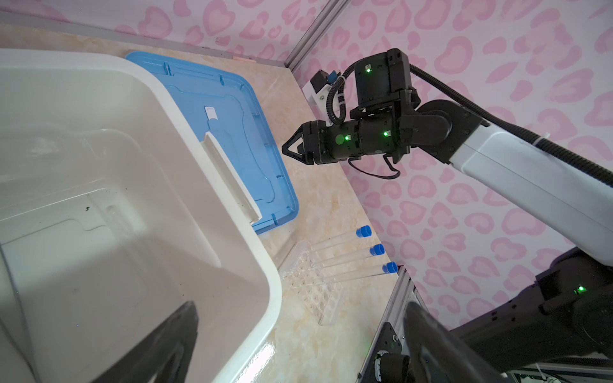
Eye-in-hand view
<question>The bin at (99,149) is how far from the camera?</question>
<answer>21.8 centimetres</answer>
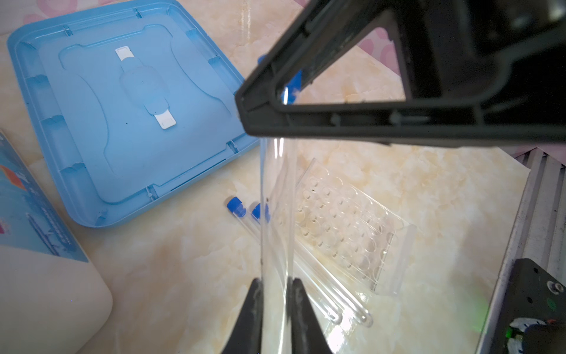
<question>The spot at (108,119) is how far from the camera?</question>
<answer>25.2 centimetres</answer>
